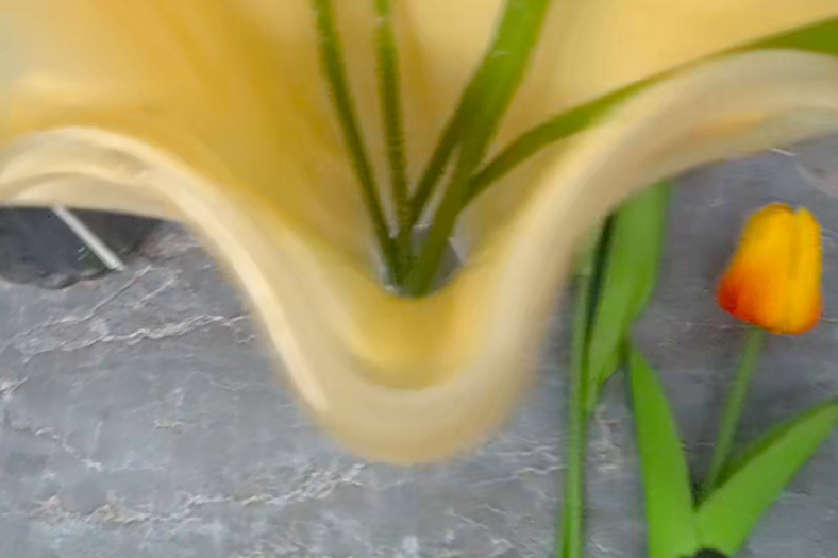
[request] Need to know how long the orange tulip at [773, 268] is before moving on. Measure in mm. No need to be exact.
[reply] 43 millimetres.
